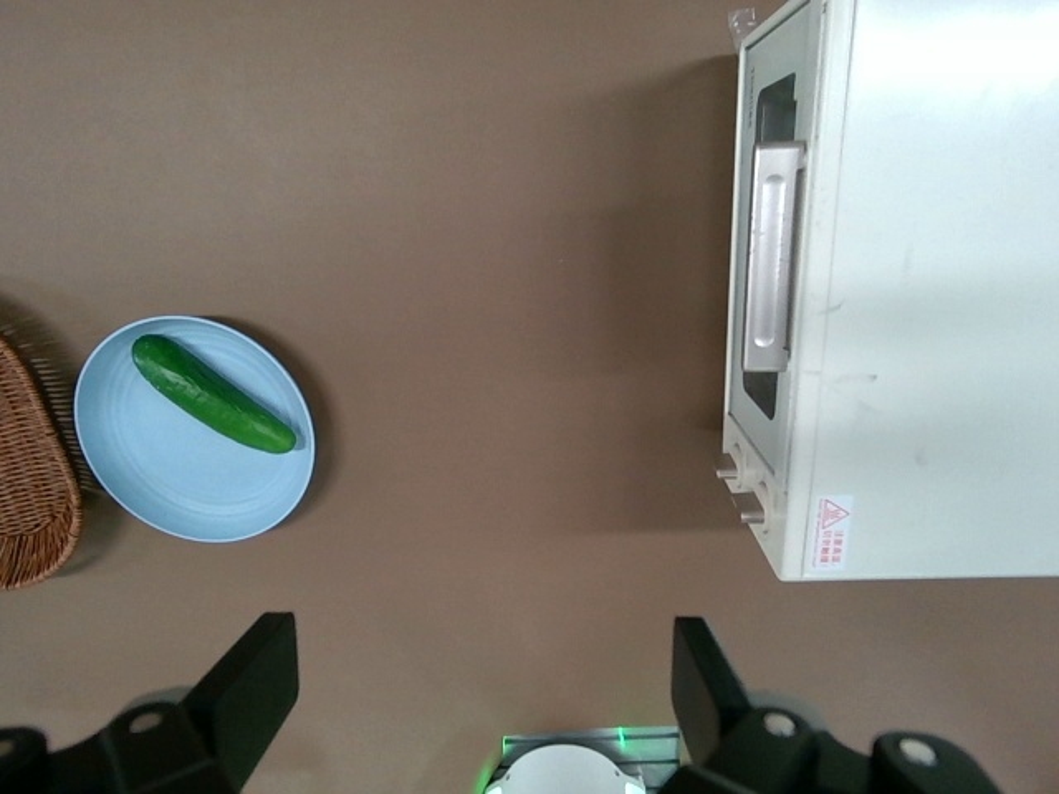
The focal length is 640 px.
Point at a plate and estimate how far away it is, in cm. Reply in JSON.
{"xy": [189, 480], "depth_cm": 62.8}
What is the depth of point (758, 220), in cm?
36.8
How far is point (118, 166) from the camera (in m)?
0.543
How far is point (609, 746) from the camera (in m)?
0.728
